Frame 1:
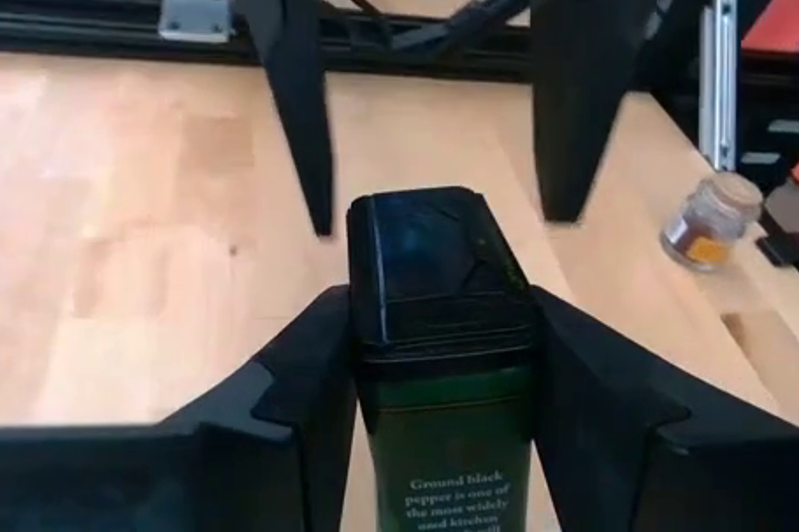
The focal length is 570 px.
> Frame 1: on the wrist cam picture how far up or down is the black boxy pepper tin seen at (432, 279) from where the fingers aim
You need 0.012 m up.
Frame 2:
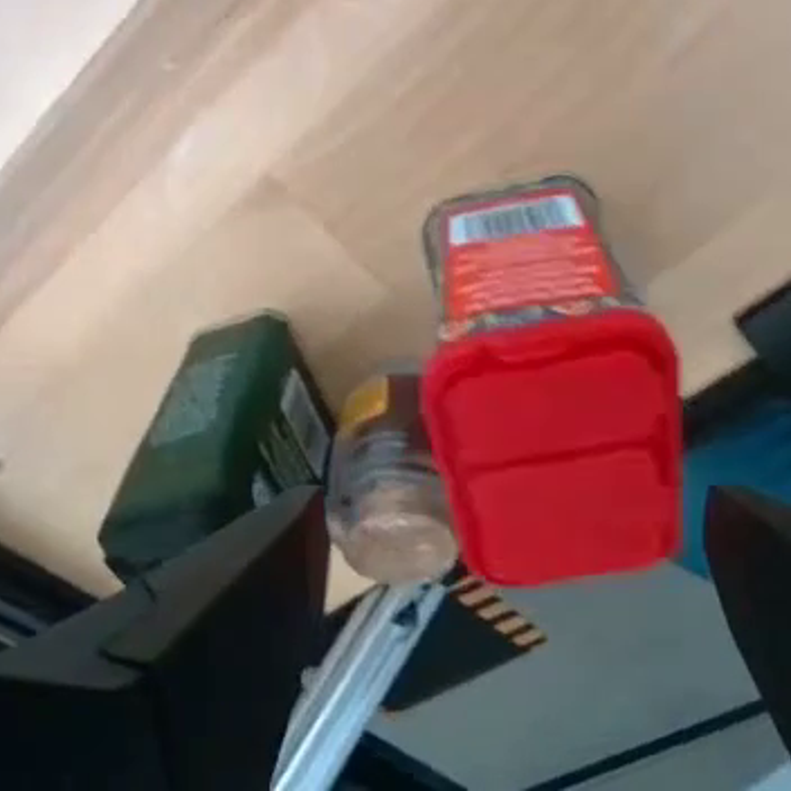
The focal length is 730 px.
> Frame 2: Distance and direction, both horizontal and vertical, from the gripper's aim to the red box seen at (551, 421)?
0.011 m right and 0.004 m up, roughly.
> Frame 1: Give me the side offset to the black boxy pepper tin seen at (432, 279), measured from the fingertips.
It's 0.001 m left.
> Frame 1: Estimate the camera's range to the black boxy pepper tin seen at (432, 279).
The camera is 0.098 m from the black boxy pepper tin seen at (432, 279).
